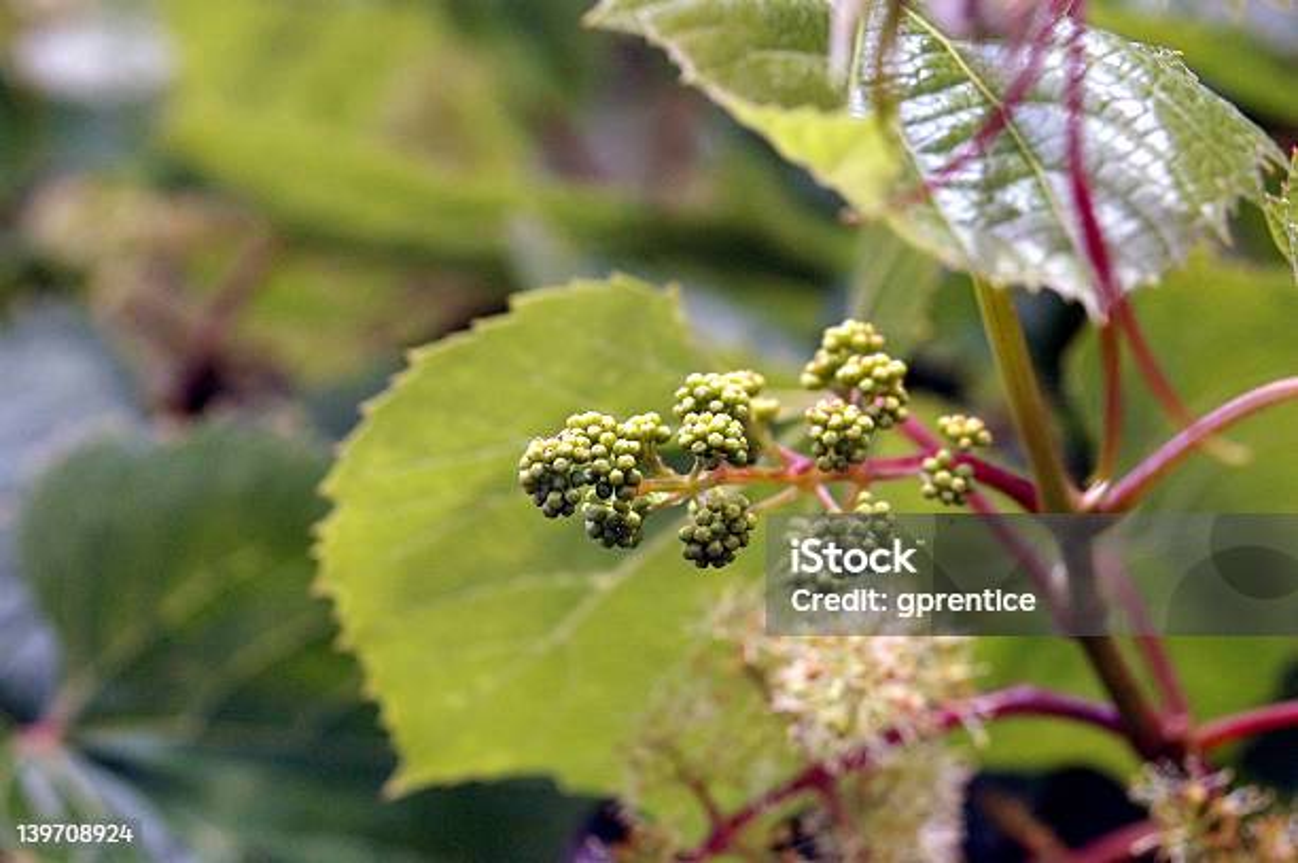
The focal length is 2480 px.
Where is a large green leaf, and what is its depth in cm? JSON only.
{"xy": [499, 567], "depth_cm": 37.4}
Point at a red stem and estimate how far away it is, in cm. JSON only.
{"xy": [1148, 641], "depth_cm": 38.0}
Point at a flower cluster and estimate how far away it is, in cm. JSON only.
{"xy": [743, 452], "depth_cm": 28.5}
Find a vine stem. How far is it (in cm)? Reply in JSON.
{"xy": [1063, 503], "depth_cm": 31.7}
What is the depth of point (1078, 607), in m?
0.343
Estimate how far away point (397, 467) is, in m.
0.361
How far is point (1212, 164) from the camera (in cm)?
28.5
